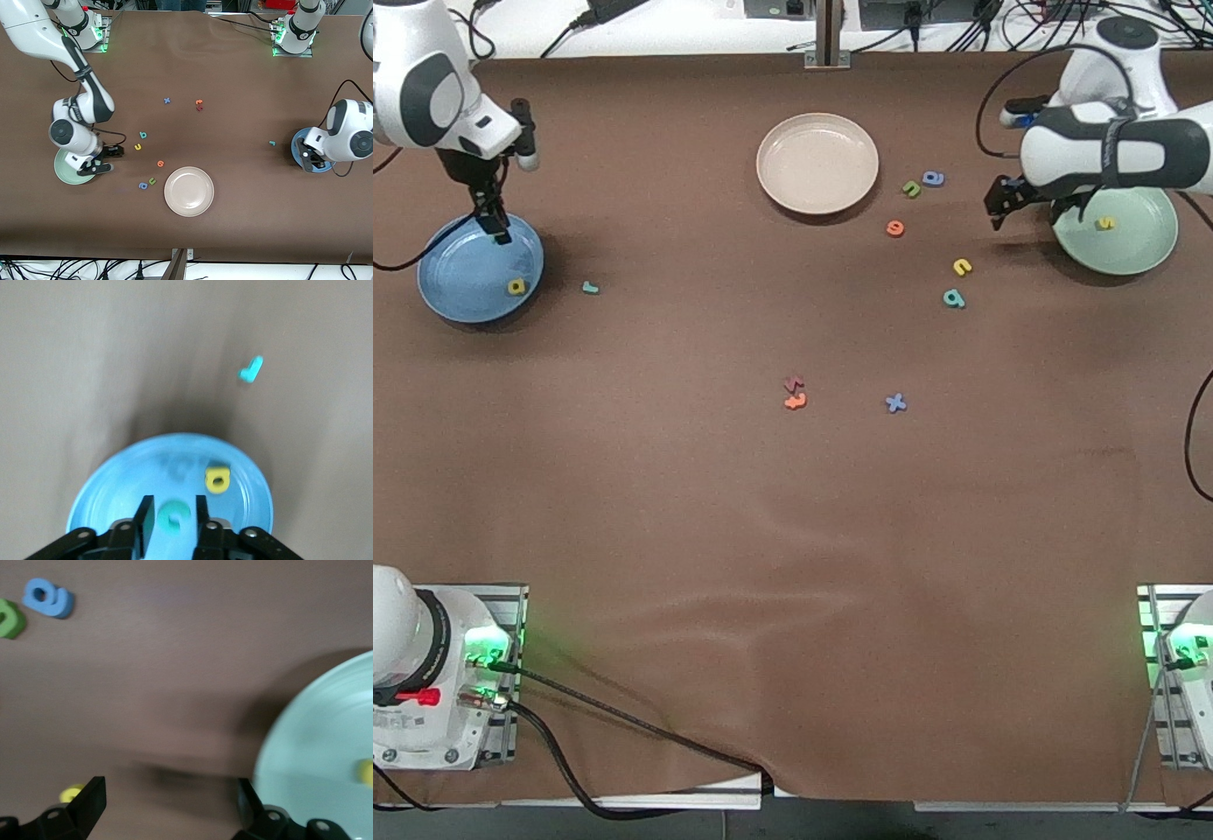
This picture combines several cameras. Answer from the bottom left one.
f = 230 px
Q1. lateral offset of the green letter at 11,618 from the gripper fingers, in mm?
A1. 128 mm to the left

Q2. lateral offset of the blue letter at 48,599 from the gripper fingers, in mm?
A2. 95 mm to the left

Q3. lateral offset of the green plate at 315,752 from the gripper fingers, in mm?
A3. 108 mm to the right

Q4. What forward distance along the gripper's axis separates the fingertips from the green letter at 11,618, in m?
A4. 0.027 m

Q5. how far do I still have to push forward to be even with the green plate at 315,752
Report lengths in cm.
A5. 0.8 cm

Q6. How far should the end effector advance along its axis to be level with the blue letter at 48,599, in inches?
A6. 0.9 in

